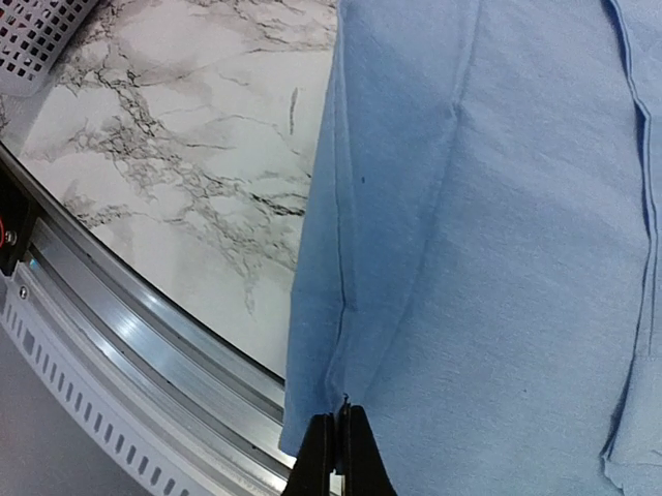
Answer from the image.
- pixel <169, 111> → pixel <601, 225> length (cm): 25.5
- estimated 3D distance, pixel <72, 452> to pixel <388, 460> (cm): 23.1
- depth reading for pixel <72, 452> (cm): 19.2
